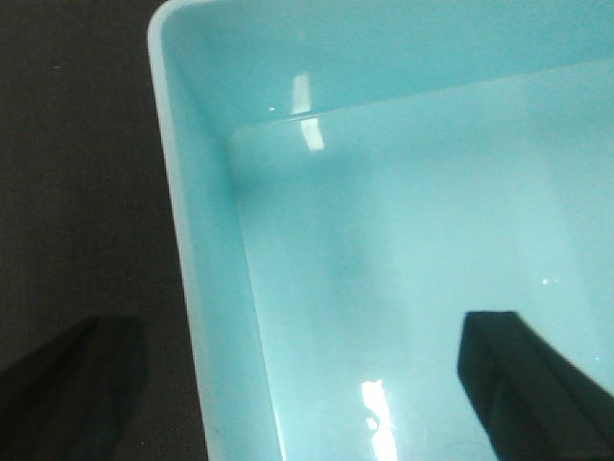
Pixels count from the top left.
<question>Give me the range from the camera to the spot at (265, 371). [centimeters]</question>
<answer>approximately 22.8 centimeters</answer>
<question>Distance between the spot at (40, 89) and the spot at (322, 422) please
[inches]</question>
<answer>approximately 8.8 inches</answer>
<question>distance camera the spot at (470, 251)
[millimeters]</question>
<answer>approximately 246 millimeters</answer>
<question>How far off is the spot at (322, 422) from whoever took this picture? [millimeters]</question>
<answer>approximately 227 millimeters</answer>
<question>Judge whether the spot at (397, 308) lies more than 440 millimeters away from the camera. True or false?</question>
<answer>false</answer>
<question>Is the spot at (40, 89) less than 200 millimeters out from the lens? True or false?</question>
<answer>false</answer>
